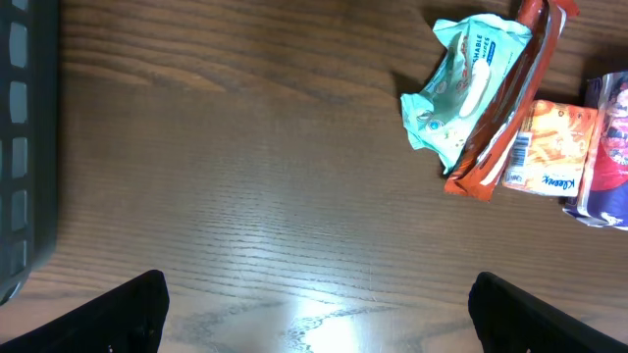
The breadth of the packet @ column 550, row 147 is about 5.5 centimeters.
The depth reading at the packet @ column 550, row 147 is 25.1 centimeters.
